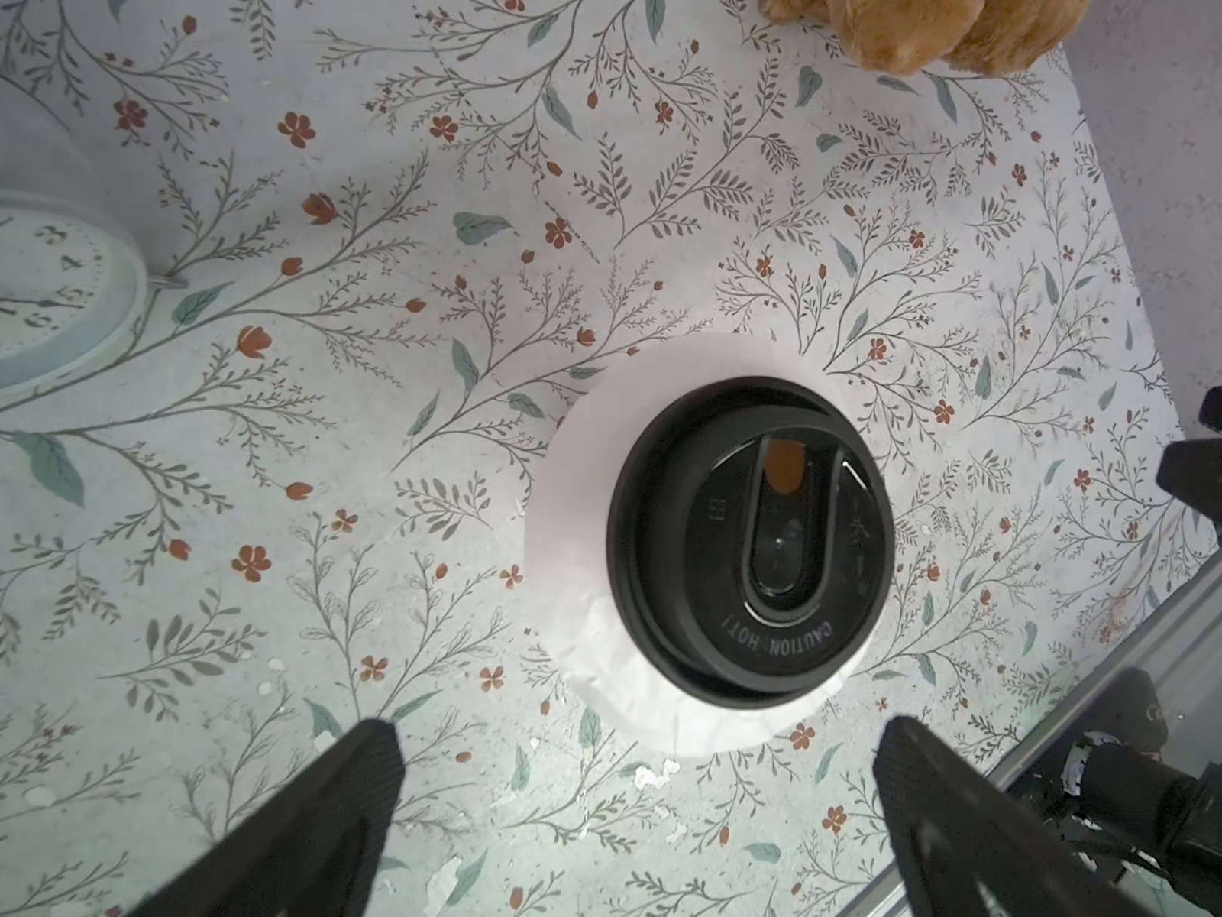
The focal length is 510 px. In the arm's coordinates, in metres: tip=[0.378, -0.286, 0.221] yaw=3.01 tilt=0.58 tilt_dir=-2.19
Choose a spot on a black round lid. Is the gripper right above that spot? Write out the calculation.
Black round lid: at (751, 498)
Going straight down, the gripper lands at: (600, 658)
Gap right in the image ≈ 0.035 m
Gap up in the image ≈ 0.042 m
Image right, in the arm's axes = (cos(yaw), sin(yaw)) = (cos(3.01), sin(3.01)) = (-0.991, 0.131)
Image up, in the arm's axes = (-sin(yaw), cos(yaw)) = (-0.131, -0.991)
Move = gap right · image right + gap up · image up = 0.035 · (-0.991, 0.131) + 0.042 · (-0.131, -0.991) = (-0.040, -0.037) m
Target = tip + move = (0.378, -0.286) + (-0.040, -0.037) = (0.338, -0.323) m
Length of the move = √((-0.040)² + (-0.037)²) = 0.054 m
Lined up (within 0.02 m)? 0.054 ≥ 0.02, so no
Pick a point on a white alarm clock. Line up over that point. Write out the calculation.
White alarm clock: at (48, 262)
Going straight down, the gripper lands at: (600, 658)
Gap right in the image ≈ -0.190 m
Gap up in the image ≈ 0.125 m
Image right, in the arm's axes = (cos(yaw), sin(yaw)) = (cos(3.01), sin(3.01)) = (-0.991, 0.131)
Image up, in the arm's axes = (-sin(yaw), cos(yaw)) = (-0.131, -0.991)
Move = gap right · image right + gap up · image up = -0.190 · (-0.991, 0.131) + 0.125 · (-0.131, -0.991) = (0.172, -0.149) m
Target = tip + move = (0.378, -0.286) + (0.172, -0.149) = (0.550, -0.435) m
Length of the move = √(0.172² + (-0.149)²) = 0.228 m
Lined up before moving (within 0.02 m)? 0.228 ≥ 0.02, so no
